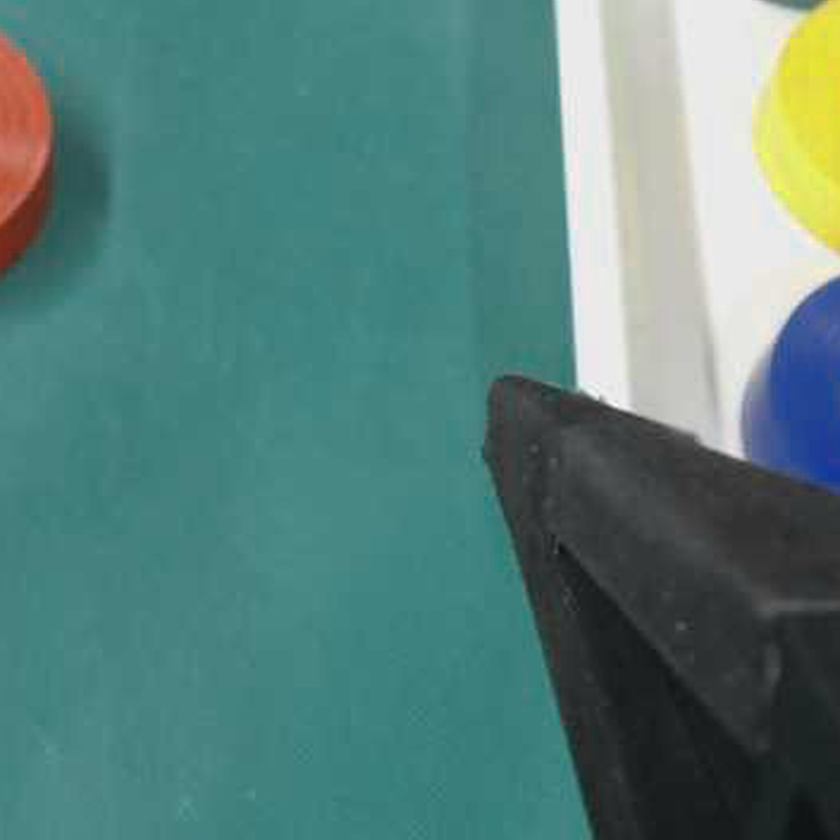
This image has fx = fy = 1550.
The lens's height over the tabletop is 29.9 cm.
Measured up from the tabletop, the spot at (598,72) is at 4.1 cm.
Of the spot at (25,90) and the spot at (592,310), the spot at (592,310) is higher.
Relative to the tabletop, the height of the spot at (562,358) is 0.0 cm.
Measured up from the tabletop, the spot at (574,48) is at 4.1 cm.
